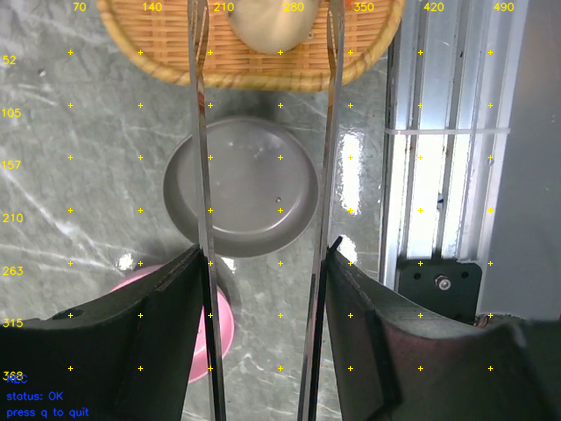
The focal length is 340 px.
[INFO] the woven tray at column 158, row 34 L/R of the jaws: Left.
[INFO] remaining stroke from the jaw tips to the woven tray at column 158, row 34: 15.4cm.
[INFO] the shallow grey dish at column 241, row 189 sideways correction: Left 2.6cm.
